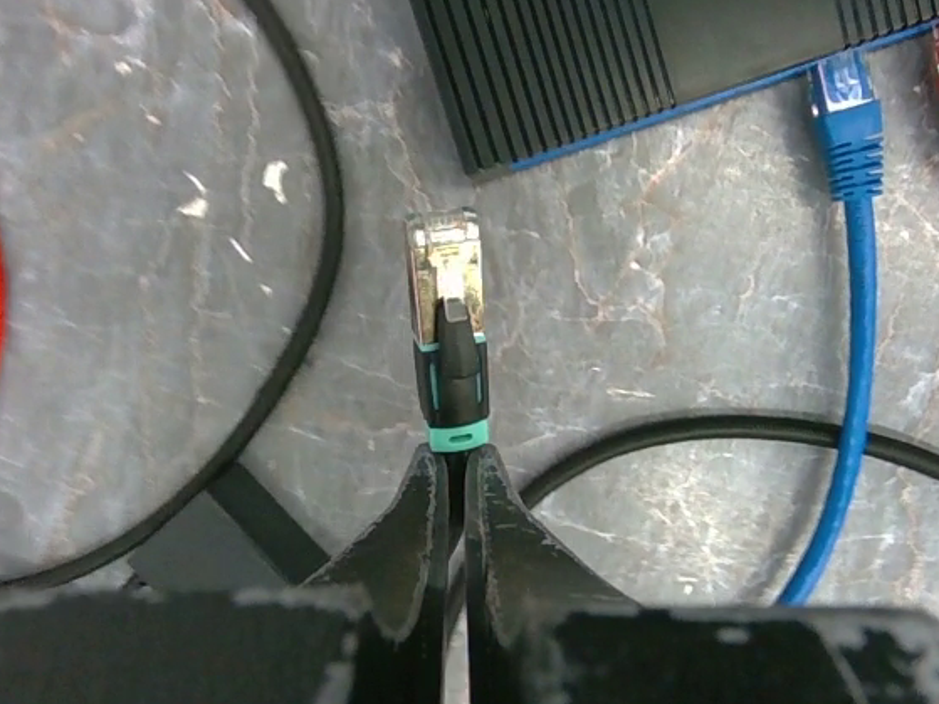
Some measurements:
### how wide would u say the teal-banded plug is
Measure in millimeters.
12 millimeters

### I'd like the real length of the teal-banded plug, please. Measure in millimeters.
44 millimeters

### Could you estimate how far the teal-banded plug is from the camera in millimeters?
119 millimeters

